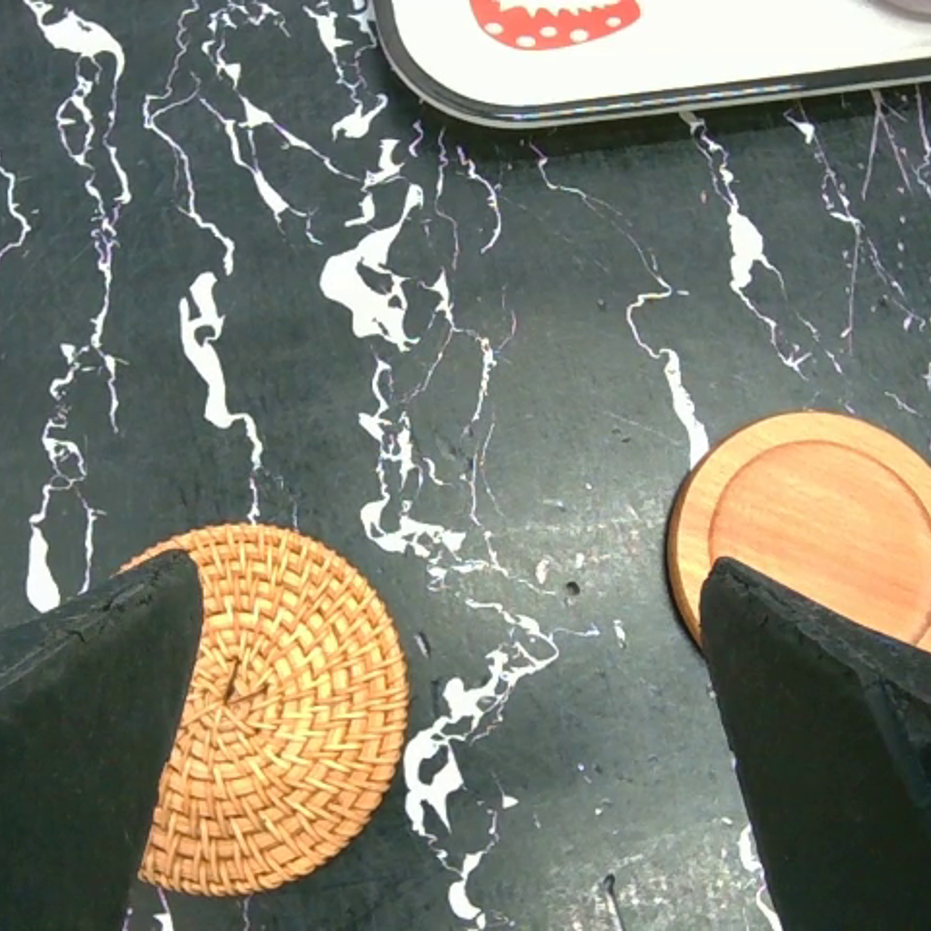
**Question:** I need to know whether the wicker coaster seen at [280, 770] is less than 27 centimetres from the hand's fingertips.
**Answer:** Yes

